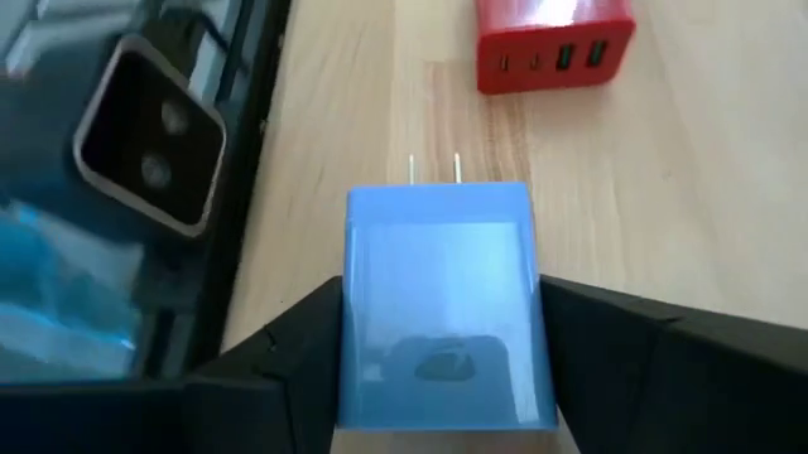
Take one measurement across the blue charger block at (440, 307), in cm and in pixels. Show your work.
True size ≈ 4.3 cm
Opposite edges: (344, 307), (539, 307)
Size in the image = 539 − 344 = 195 px
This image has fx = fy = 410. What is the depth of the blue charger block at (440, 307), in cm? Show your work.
Depth = focal length × true size / size in the image = 410 × 4.3 / 195 = 9.0 cm
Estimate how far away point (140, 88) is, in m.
0.107
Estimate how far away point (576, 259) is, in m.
0.118
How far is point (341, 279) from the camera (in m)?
0.102
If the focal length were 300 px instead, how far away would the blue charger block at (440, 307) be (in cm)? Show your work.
Depth = focal length × true size / size in the image = 300 × 4.3 / 195 = 6.6 cm
